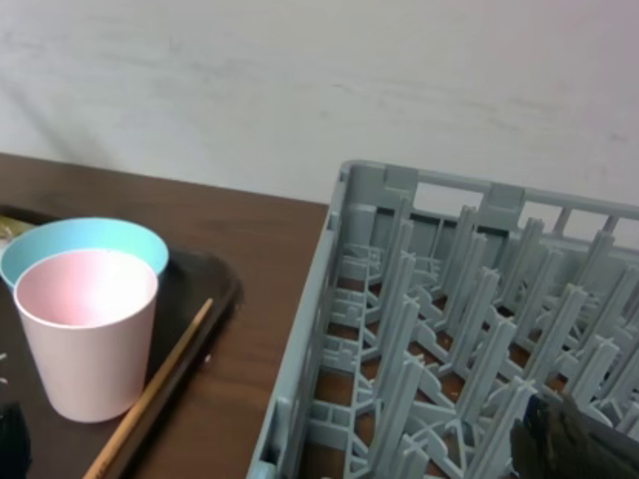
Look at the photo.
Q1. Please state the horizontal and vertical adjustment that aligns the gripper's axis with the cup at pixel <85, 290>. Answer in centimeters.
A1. 10.9cm left; 7.3cm down

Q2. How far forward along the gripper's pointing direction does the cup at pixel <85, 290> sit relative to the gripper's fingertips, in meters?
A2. 0.195m

